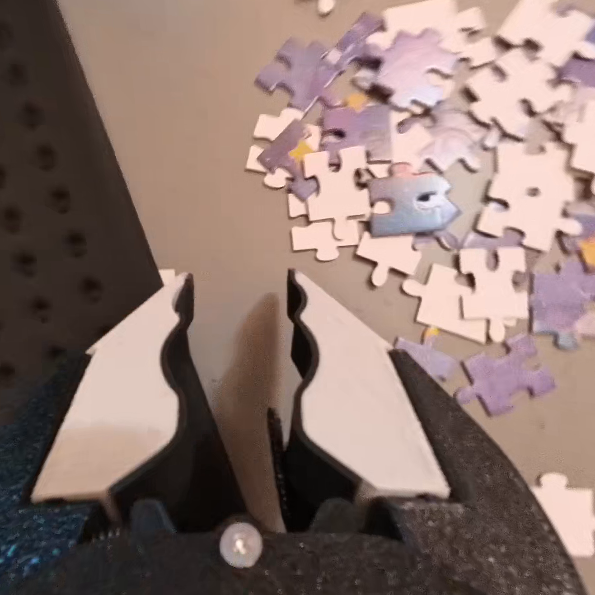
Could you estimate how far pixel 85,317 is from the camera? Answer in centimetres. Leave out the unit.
14.4
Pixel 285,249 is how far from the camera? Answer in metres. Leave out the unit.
0.174
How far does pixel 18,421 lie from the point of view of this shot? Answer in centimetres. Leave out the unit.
6.6
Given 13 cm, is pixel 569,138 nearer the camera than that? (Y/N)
N
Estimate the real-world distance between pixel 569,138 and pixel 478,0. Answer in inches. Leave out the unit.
3.1
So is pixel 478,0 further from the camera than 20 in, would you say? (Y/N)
N
